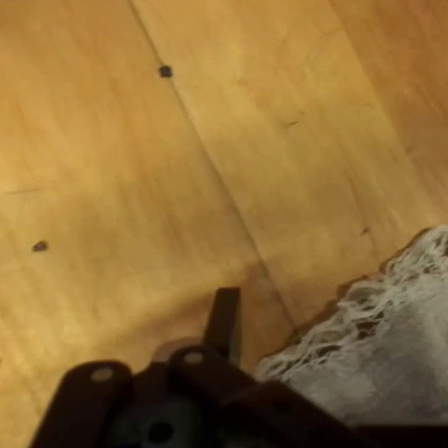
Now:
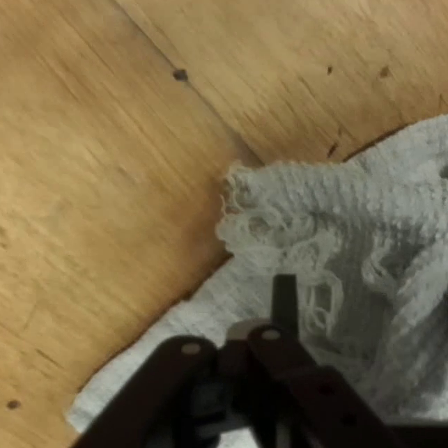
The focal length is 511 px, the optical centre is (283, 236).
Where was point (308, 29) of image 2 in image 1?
[422, 333]
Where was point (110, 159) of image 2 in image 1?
hidden
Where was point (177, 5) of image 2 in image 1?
[316, 289]
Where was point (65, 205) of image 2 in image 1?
hidden
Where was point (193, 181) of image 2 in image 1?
hidden
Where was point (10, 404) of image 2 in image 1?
out of view
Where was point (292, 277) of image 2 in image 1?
on the gripper
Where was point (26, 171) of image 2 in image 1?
hidden
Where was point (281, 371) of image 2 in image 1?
on the gripper
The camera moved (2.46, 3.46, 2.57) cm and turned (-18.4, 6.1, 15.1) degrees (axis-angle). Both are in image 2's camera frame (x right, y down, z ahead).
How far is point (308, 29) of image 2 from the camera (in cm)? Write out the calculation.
Match in image 1: (422, 333)
Lens distortion: small
Without the rotation = (422, 333) rotated by (18.4, -6.1, -15.1) degrees = (364, 137)
Disparity in y = 137 - 29 = 108 px
Pixels from centre = 137 - 236 = -99 px
Depth = (focal length * move down - pixels from centre * move ahead) / disparity = (511 * 3.46 - (-99) * 2.57) / 108 = (1768.06 - (-254.43)) / 108 = 2022.49 / 108 = 18.7 cm
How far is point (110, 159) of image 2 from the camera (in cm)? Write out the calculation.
Match in image 1: hidden, so can't triangulate
Depth ~ 18.5 cm
